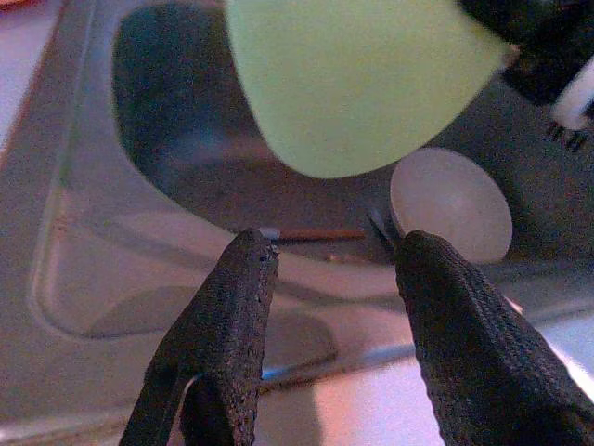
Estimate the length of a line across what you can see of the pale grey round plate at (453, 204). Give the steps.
True size ≈ 16.3 cm
Edges: (390, 188), (510, 219)
Size in pixels = √((510 − 390)² + (219 − 188)²) = 124 px
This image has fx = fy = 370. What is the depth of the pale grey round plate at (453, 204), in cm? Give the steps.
Distance = focal length × true size / size in pixels = 370 × 16.3 / 124 = 48.6 cm
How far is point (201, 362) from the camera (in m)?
0.060
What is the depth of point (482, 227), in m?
0.495
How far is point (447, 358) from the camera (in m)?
0.072
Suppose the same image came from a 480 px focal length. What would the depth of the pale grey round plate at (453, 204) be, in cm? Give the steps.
Distance = focal length × true size / size in pixels = 480 × 16.3 / 124 = 63.1 cm
